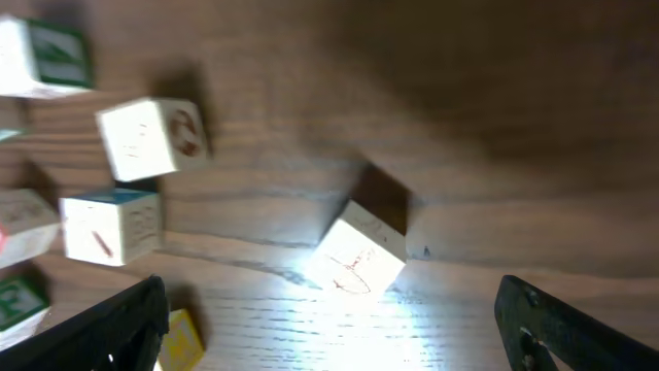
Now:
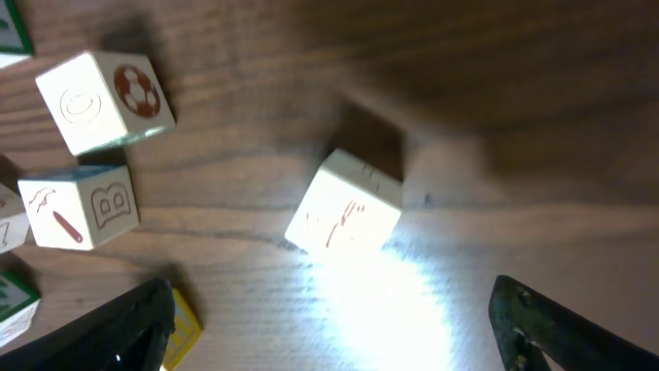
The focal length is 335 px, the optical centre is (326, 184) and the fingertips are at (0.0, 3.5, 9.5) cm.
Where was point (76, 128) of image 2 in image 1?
[129, 159]
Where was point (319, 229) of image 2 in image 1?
[332, 269]
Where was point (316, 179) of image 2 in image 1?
[335, 227]
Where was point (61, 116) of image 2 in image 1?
[117, 149]
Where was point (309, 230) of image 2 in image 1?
[323, 270]
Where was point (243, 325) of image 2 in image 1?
[244, 350]
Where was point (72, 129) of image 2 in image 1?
[125, 160]
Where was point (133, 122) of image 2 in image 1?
[179, 159]
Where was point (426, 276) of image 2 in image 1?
[418, 321]
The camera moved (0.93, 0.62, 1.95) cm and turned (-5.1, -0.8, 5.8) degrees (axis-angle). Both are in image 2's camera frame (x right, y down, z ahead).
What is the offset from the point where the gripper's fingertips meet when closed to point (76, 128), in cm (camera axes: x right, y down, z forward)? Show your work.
Same point in image 1: (129, 159)
Lens distortion: small
With the camera's turn undone = (129, 159) rotated by (5.1, 0.8, -5.8) degrees = (131, 149)
Shift in x = 131 - 76 = 55 px
Pixels from centre = 131 - 326 = -195 px
Depth = (focal length × move right - pixels from centre × move ahead) / shift = (335 × 0.93 - (-195) × 1.95) / 55 = (311.55 - (-380.25)) / 55 = 691.8 / 55 = 12.6 cm
Right of the camera = (x - centre x) × depth / focal length = (76 - 326) × 12.6 / 335 = -9.4 cm
Down from the camera = (y - centre y) × depth / focal length = (128 - 184) × 12.6 / 335 = -2.1 cm
Offset = (right, down, depth) - fingertips = (-9.4, -2.1, 12.6) - (0.0, 3.5, 9.5) = (-9.4, -5.6, 3.1) cm
Between the fingers? no
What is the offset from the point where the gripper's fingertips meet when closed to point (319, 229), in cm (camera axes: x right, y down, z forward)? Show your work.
Same point in image 1: (332, 269)
Lens distortion: small
With the camera's turn undone = (332, 269) rotated by (5.1, 0.8, -5.8) degrees = (343, 237)
Shift in x = 343 - 319 = 24 px
Pixels from centre = 343 - 326 = 17 px
Depth = (focal length × move right - pixels from centre × move ahead) / shift = (335 × 0.93 - 17 × 1.95) / 24 = (311.55 - 33.15) / 24 = 278.4 / 24 = 11.6 cm
Right of the camera = (x - centre x) × depth / focal length = (319 - 326) × 11.6 / 335 = -0.2 cm
Down from the camera = (y - centre y) × depth / focal length = (229 - 184) × 11.6 / 335 = 1.6 cm
Offset = (right, down, depth) - fingertips = (-0.2, 1.6, 11.6) - (0.0, 3.5, 9.5) = (-0.2, -1.9, 2.1) cm
Between the fingers? no
